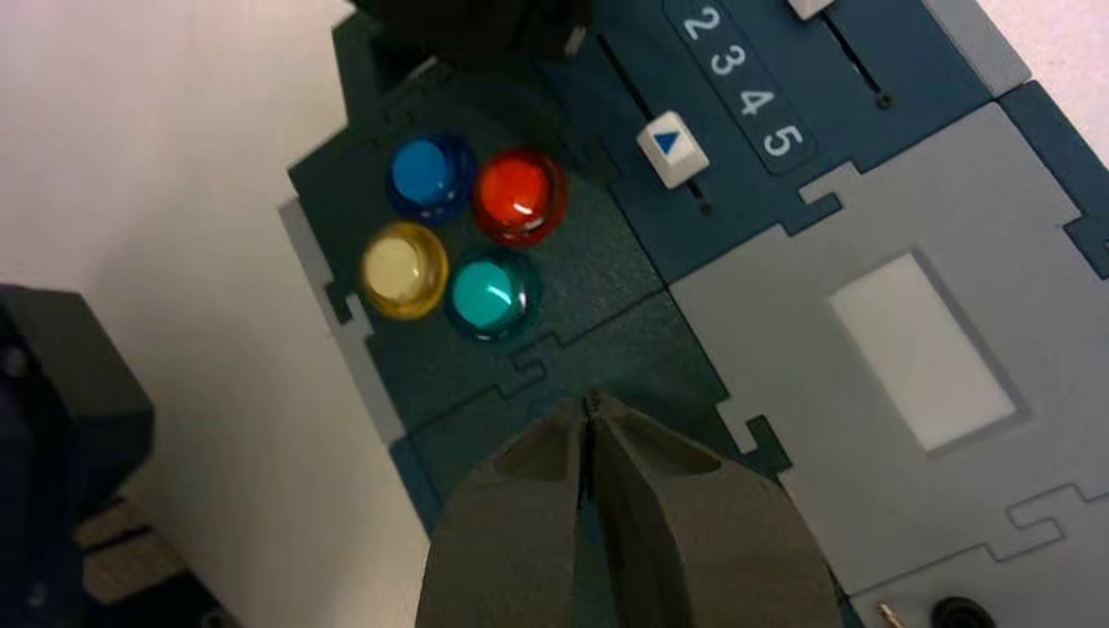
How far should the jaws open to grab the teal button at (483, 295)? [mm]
around 20 millimeters
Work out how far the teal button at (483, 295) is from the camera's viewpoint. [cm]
around 17.7 centimeters
